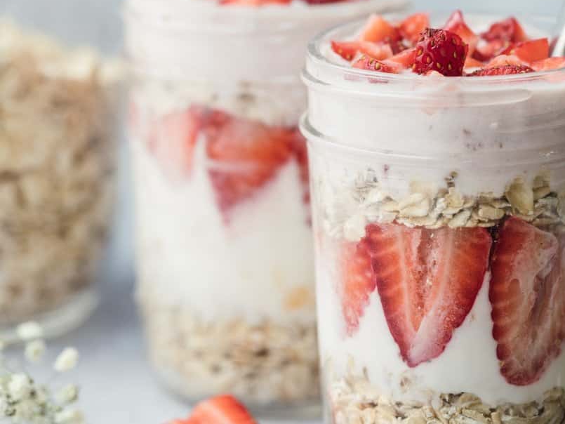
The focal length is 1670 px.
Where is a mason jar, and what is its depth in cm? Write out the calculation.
Position in the image: (463, 236)
Edge pixels: (457, 419), (474, 15)
Size in pixels = √((474 - 457)² + (419 - 15)²) = 404 px
Actual size ≈ 10.0 cm
Depth = focal length · actual size / size in pixels = 1670 · 10.0 / 404 = 41.3 cm
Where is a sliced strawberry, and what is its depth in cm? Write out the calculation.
Position in the image: (540, 293)
Edge pixels: (512, 382), (561, 234)
Size in pixels = √((561 - 512)² + (382 - 234)²) = 156 px
Actual size ≈ 3.9 cm
Depth = focal length · actual size / size in pixels = 1670 · 3.9 / 156 = 41.8 cm
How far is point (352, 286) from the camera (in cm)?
41.9
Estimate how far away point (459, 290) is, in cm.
40.4
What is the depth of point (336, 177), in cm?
41.9
